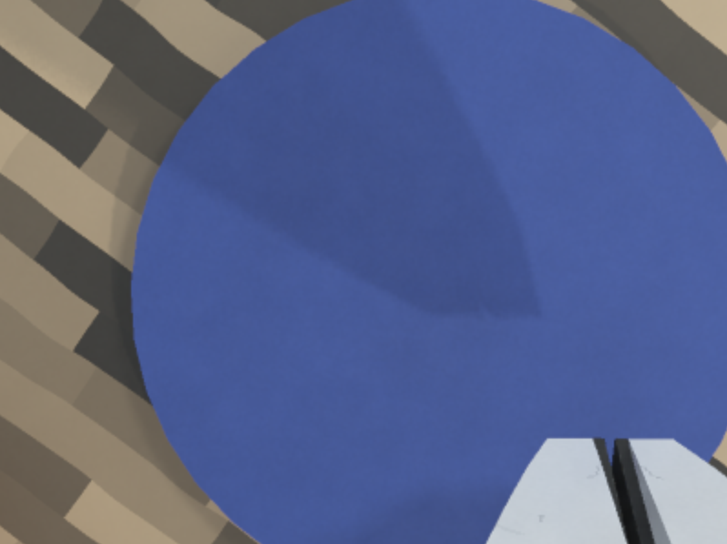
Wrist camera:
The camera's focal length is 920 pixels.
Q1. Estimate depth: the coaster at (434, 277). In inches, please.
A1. Estimated at 5.7 in.

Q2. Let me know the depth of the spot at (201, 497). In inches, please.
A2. 6.2 in from the camera.

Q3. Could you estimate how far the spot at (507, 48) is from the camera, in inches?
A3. Approximately 5.4 in.

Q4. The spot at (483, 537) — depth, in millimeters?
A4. I'd say 149 mm.

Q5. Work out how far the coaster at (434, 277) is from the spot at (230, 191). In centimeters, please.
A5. My estimate is 3.4 cm.

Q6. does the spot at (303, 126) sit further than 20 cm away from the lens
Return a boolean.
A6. False

